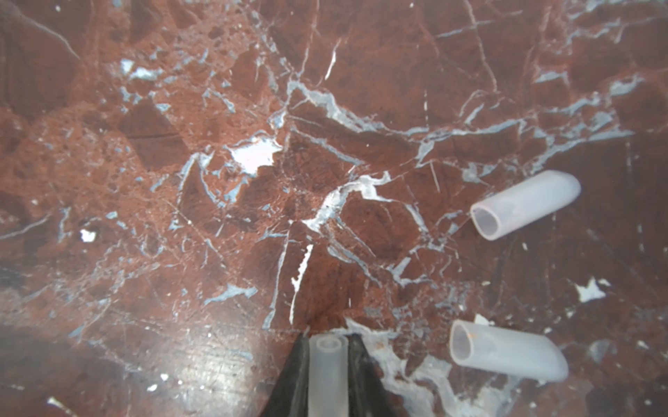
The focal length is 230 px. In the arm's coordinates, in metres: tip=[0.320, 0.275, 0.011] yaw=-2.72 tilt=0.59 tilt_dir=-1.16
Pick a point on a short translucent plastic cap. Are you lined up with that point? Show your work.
Short translucent plastic cap: pixel (328, 375)
Spot straight below the gripper: (327, 343)
Gap right in the image ~ 0.000 m
Gap up in the image ~ -0.010 m
Image right, in the arm's axes = (cos(yaw), sin(yaw)) = (cos(-2.72), sin(-2.72)) = (-0.912, -0.409)
Image up, in the arm's axes = (-sin(yaw), cos(yaw)) = (0.409, -0.912)
Move = gap right * image right + gap up * image up = 0.000 * (-0.912, -0.409) + (-0.010) * (0.409, -0.912) = (-0.004, 0.009) m
New position = tip + move = (0.320, 0.275) + (-0.004, 0.009) = (0.316, 0.284) m
Distance to move = sqrt((-0.004)**2 + 0.009**2) = 0.010 m
Lined up (within 0.02 m)? 0.010 < 0.02, so yes
